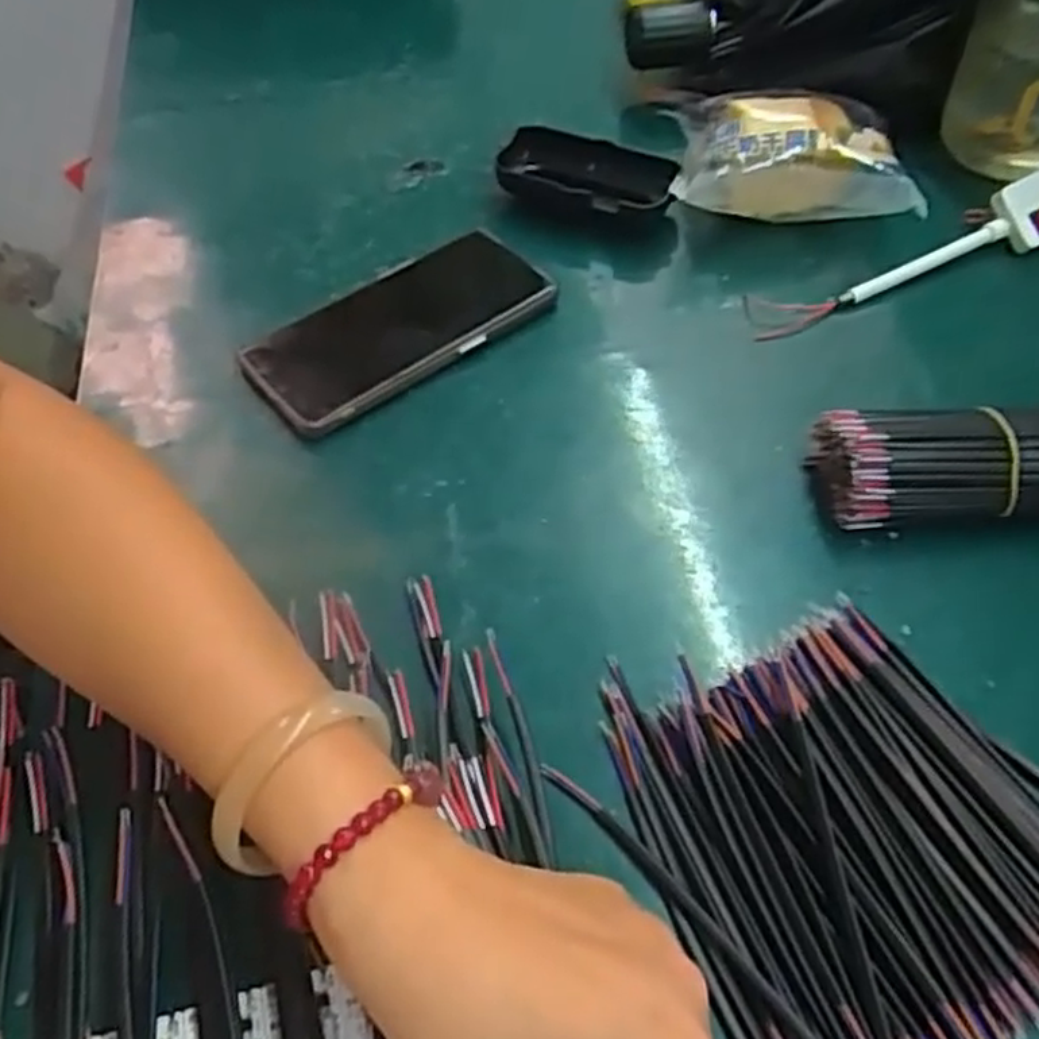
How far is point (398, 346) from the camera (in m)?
0.49
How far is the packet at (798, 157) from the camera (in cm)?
53.2
